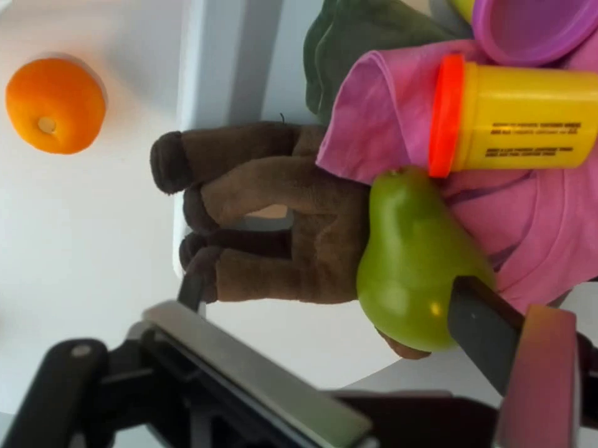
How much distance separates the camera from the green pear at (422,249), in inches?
It's about 8.2 in away.

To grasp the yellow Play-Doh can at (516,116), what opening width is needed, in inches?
1.5 in

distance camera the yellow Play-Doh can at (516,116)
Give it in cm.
17.5 cm from the camera.

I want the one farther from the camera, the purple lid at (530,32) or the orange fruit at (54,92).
The orange fruit.

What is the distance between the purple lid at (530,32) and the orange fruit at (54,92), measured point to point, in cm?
Somewhere around 32.8 cm.

